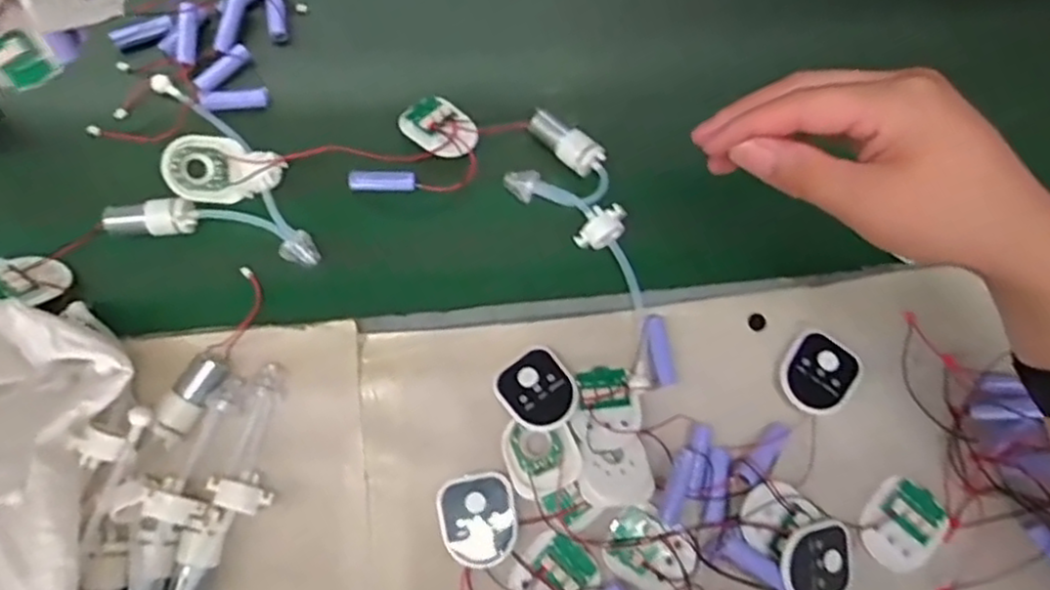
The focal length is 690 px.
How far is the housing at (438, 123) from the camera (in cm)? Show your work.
Edges: (409, 106), (471, 151)
Physical size: about 6.0 cm
Size in the image = sqrt((471 - 409)^2 + (151 - 106)^2) = 77 px
Depth = focal length * physical size / size in the image = 690 * 6.0 / 77 = 53.8 cm
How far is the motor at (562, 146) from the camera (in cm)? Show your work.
Edges: (533, 115), (598, 167)
Physical size: about 6.4 cm
Size in the image = sqrt((598 - 533)^2 + (167 - 115)^2) = 83 px
Depth = focal length * physical size / size in the image = 690 * 6.4 / 83 = 53.2 cm
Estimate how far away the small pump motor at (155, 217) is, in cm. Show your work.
Edges: (101, 217), (198, 217)
Physical size: about 7.2 cm
Size in the image = 198 - 101 = 97 px
Depth = focal length * physical size / size in the image = 690 * 7.2 / 97 = 51.2 cm
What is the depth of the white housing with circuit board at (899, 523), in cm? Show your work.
Edges: (929, 490), (876, 560)
Physical size: about 5.9 cm
Size in the image = sqrt((929 - 876)^2 + (560 - 490)^2) = 88 px
Depth = focal length * physical size / size in the image = 690 * 5.9 / 88 = 46.3 cm
